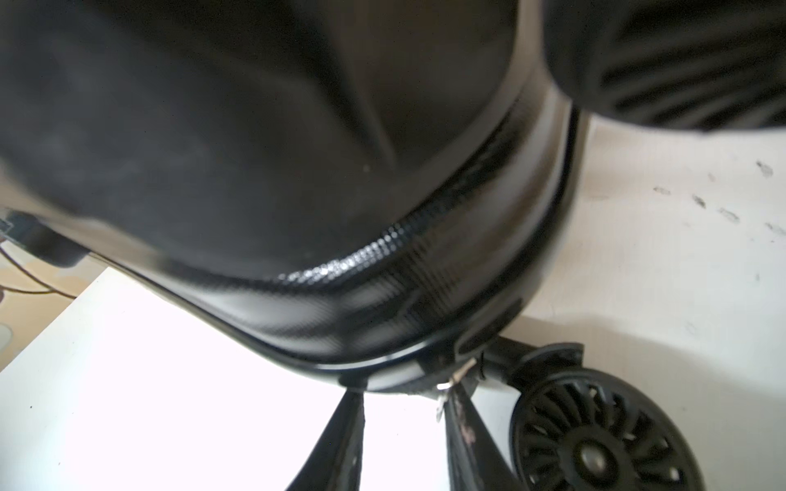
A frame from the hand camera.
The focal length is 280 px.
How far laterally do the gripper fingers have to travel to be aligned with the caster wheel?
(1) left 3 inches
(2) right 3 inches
(2) right 3 inches
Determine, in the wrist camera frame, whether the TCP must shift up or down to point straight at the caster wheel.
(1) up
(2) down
(2) down
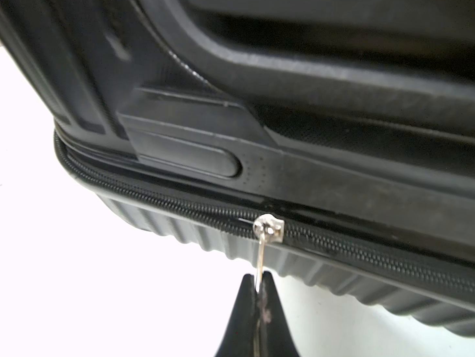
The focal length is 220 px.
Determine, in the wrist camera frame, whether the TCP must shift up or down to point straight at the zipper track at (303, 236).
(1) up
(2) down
(1) up
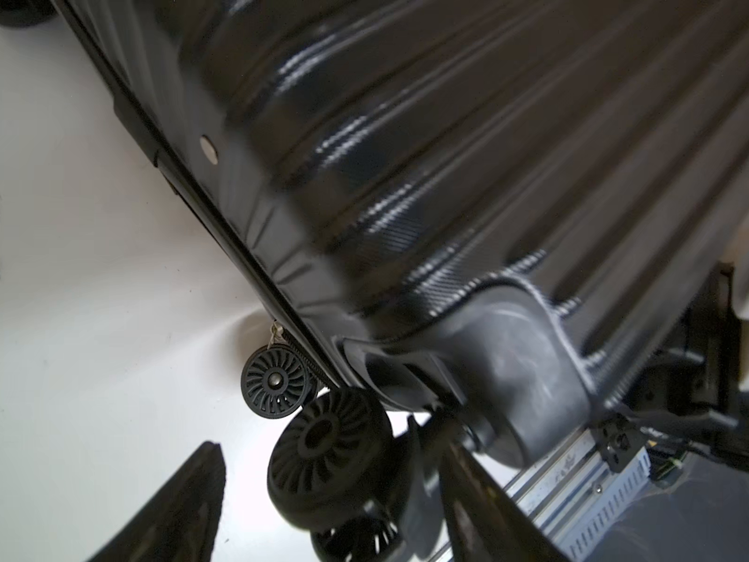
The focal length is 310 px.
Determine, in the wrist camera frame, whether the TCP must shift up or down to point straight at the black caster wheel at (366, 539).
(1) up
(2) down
(2) down
